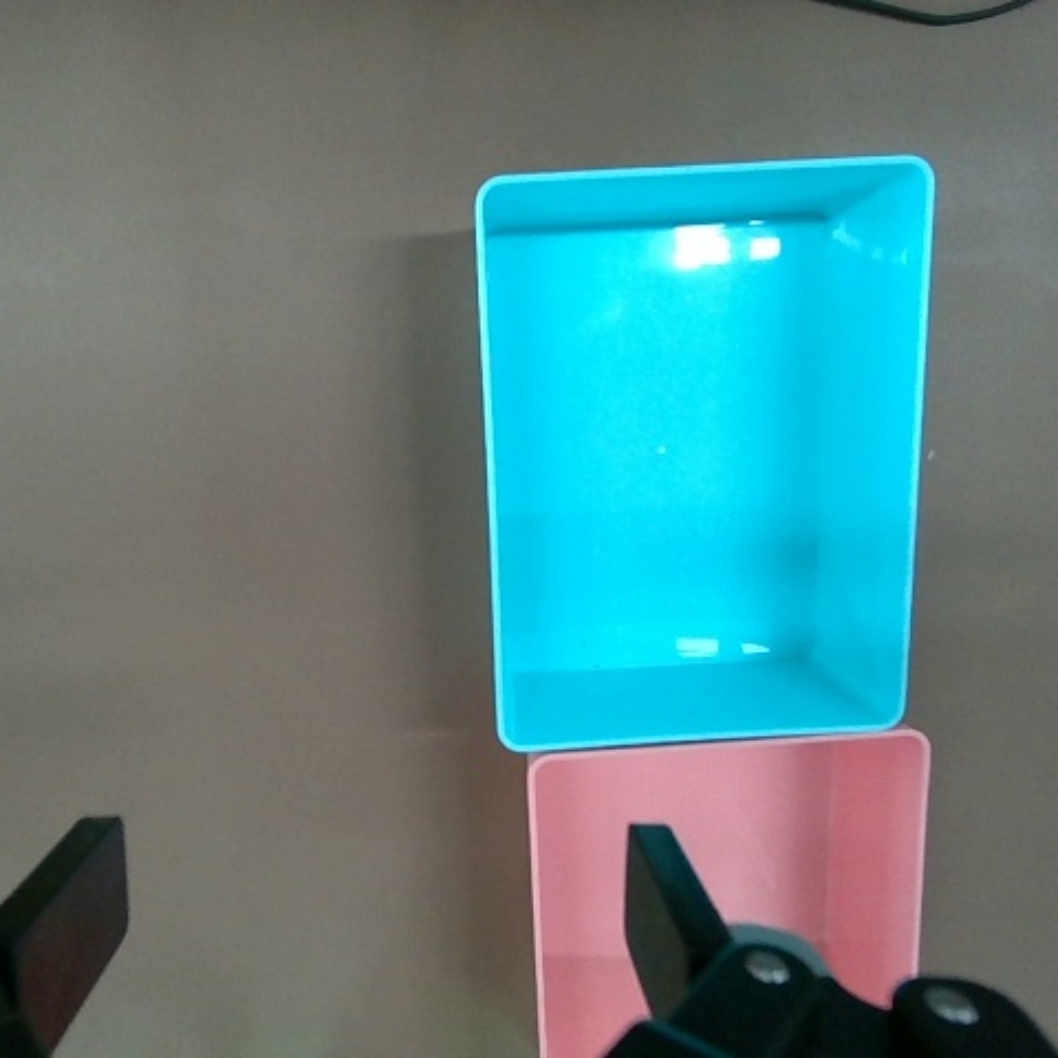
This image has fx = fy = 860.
The width of the blue bin near (706, 329) is 251 millimetres.
